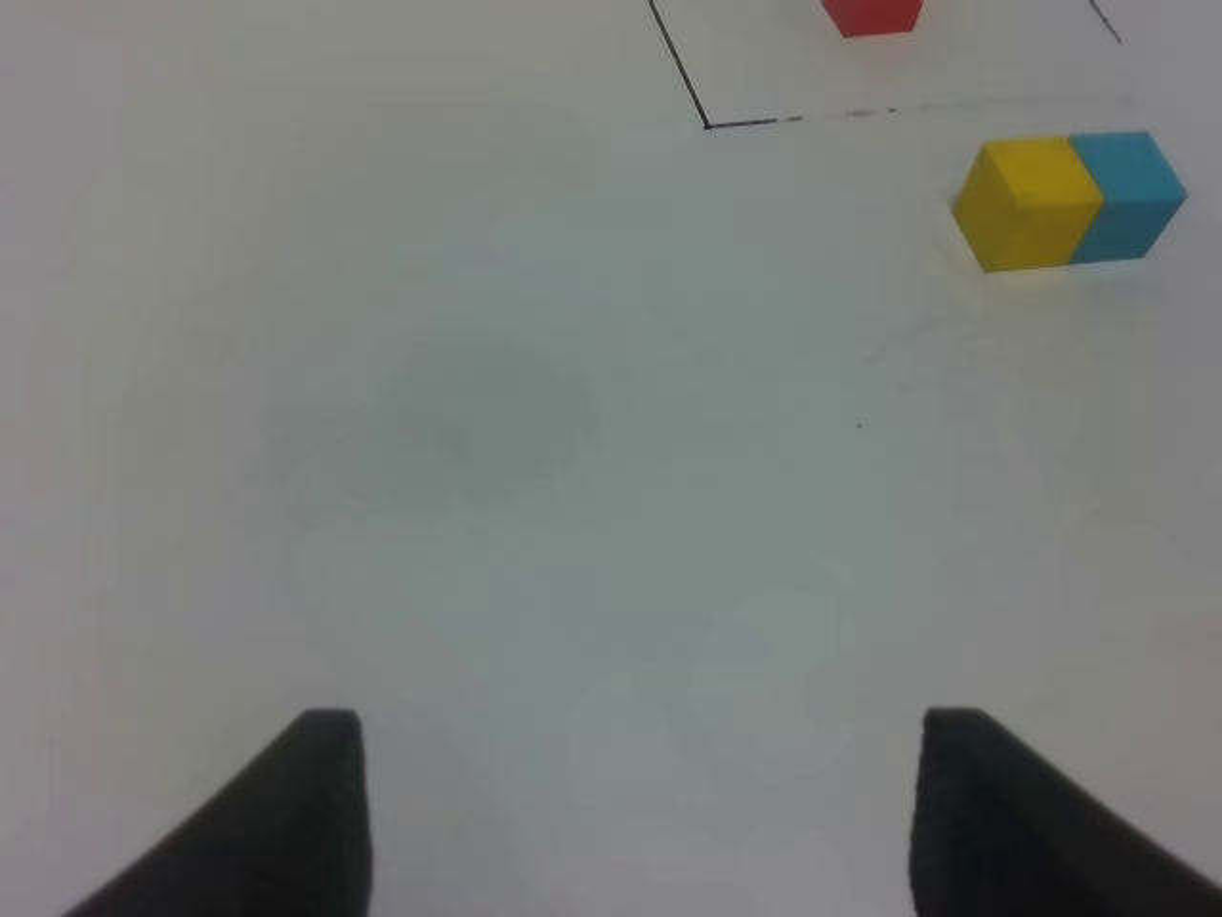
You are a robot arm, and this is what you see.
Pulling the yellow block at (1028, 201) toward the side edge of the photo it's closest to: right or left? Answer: Right
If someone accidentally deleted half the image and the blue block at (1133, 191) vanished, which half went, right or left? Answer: Right
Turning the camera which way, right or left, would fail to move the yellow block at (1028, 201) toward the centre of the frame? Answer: Left
